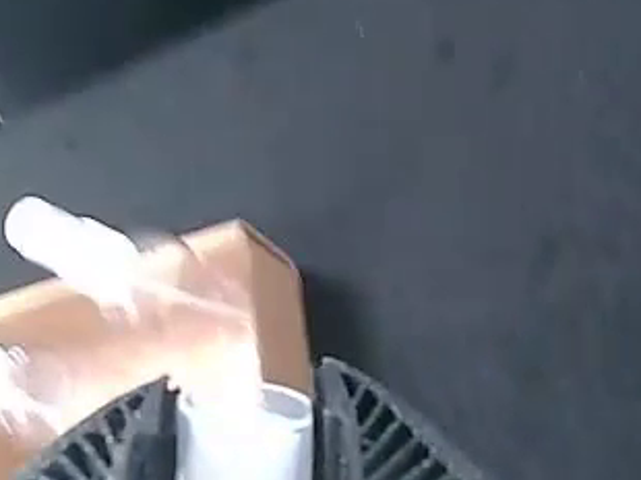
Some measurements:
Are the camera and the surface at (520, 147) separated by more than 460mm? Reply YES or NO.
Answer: NO
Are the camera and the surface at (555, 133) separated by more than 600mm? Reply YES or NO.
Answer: NO
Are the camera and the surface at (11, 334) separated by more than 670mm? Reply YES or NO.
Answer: NO
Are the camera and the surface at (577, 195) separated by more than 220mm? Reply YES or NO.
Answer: YES
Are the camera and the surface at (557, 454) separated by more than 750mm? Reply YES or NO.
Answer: NO
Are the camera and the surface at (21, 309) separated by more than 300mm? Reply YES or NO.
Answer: YES
